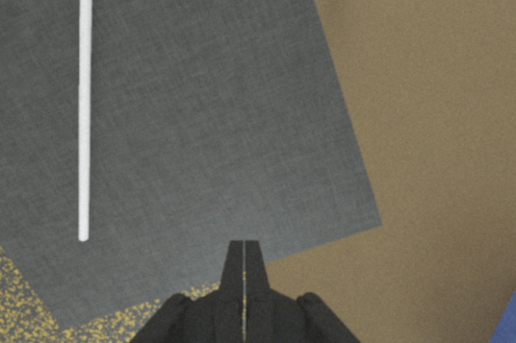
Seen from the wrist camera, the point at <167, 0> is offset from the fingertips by 2.0 in to the left.
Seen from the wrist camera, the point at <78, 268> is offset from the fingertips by 5.9 in to the left.
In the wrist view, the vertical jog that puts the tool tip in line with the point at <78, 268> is 2.7 in down.
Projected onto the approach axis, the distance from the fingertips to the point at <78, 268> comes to 4.7 in.
